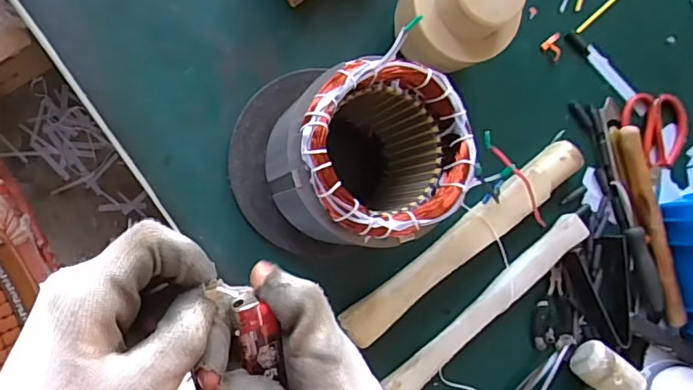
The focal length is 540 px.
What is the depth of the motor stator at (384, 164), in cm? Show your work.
Edges: (265, 152), (477, 152)
Actual span ≈ 19.8 cm
Apparent span = 477 − 265 = 212 px
Distance = focal length × actual span ÷ apparent span = 540 × 19.8 ÷ 212 = 50.4 cm
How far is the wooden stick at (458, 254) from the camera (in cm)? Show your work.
Edges: (350, 334), (578, 149)
Actual span ≈ 32.6 cm
Apparent span = √((578 − 350)² + (334 − 149)²) = 294 px
Distance = focal length × actual span ÷ apparent span = 540 × 32.6 ÷ 294 = 59.9 cm
